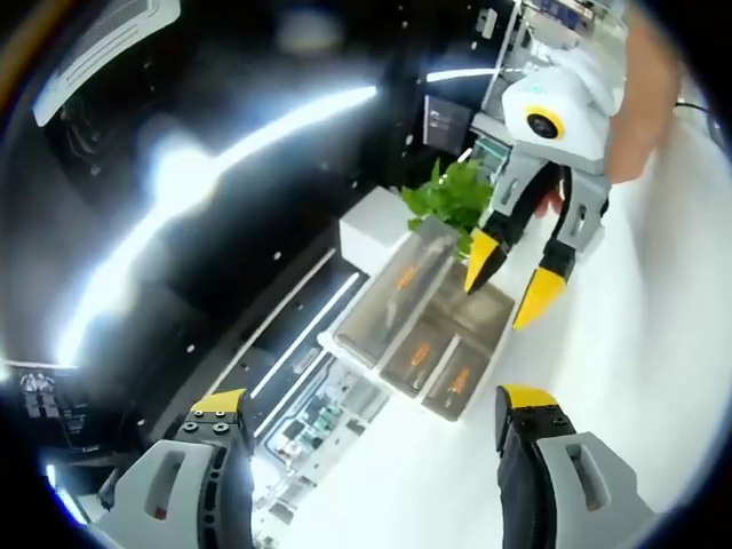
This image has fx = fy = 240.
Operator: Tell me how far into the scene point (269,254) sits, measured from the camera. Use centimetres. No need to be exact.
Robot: 291
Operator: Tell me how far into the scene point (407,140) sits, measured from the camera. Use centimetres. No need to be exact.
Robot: 375
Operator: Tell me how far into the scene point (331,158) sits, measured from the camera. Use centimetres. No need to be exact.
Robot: 285
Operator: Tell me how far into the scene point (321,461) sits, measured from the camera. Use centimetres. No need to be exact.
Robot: 195
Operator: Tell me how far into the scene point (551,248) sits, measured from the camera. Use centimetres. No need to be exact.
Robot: 13
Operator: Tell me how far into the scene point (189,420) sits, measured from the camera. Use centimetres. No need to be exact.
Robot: 6
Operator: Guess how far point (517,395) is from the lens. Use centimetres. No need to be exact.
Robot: 9
